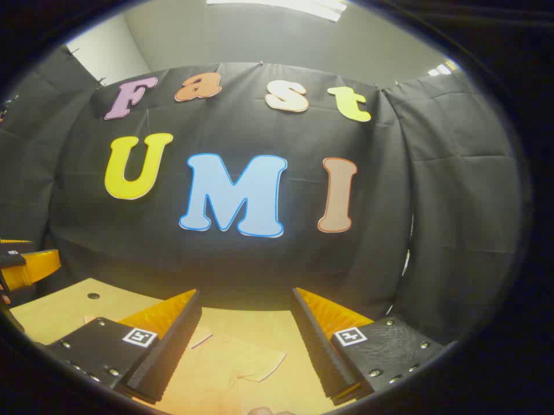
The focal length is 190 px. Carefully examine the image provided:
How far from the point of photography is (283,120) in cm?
55.0

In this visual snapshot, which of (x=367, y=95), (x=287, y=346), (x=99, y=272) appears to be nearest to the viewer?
(x=287, y=346)

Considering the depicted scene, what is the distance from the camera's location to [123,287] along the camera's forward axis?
0.43 meters

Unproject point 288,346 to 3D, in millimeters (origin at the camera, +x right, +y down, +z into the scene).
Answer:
(48, 370, 321)

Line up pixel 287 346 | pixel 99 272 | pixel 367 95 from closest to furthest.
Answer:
1. pixel 287 346
2. pixel 99 272
3. pixel 367 95

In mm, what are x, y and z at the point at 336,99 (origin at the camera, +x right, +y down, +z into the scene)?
(261, -485, 594)

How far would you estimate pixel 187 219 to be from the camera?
1.586 feet

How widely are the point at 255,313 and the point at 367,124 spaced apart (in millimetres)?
849

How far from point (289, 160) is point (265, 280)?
42.1 centimetres

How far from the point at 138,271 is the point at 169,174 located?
390mm

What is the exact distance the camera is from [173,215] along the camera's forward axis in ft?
1.58

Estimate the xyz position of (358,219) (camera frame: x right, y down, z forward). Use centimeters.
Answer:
(27.6, 4.5, 57.7)

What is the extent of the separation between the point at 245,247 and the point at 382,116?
2.727ft

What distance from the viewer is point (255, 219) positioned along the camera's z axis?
518mm

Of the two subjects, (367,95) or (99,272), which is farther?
(367,95)

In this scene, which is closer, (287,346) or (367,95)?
(287,346)

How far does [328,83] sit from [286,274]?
854 millimetres

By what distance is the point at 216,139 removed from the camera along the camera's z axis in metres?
0.51

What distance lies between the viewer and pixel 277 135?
54.4 centimetres

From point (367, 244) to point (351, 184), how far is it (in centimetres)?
24.0

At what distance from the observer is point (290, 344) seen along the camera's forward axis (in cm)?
32.7

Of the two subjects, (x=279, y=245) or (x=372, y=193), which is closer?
(x=279, y=245)

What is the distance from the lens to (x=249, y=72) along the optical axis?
532 millimetres
